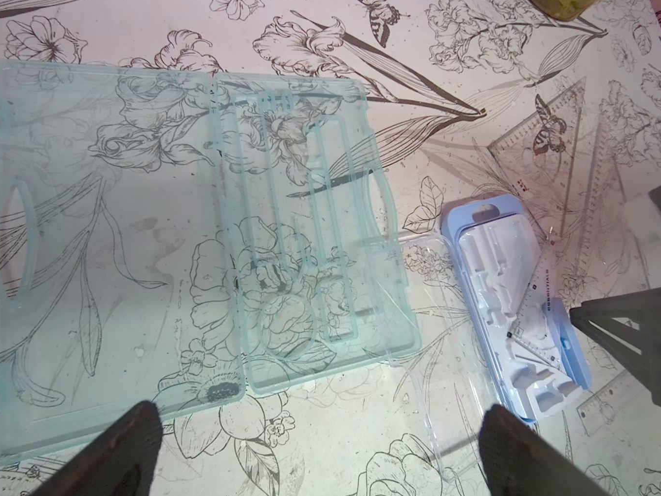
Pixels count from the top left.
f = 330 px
Give me the fingertip distance to the ruler near (601, 407). (in millimeters) Return JSON. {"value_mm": 391}
